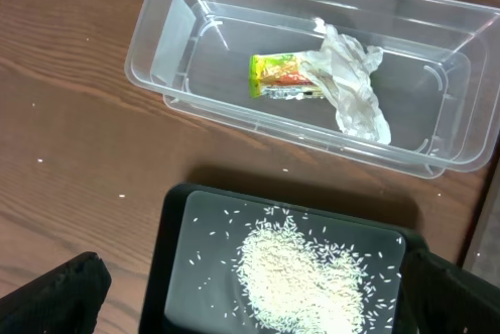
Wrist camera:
**How far forward until the jaws are level with the black tray @ (177,263) (cm)?**
21.8 cm

**how much further forward from the gripper tips to the crumpled napkin @ (354,86)
Give it in cm.**
24.4 cm

**Could you estimate how far the yellow-green wrapper @ (280,77) is from the camera (cm)?**
35.5 cm

**From the jaws, how far left or right is the black tray @ (177,263) (cm)?**
8.5 cm left

**Would a move to the left bring the gripper in line with the yellow-green wrapper @ (280,77)?**
no

**Left or right of the claw is the crumpled napkin @ (354,86)?**
right

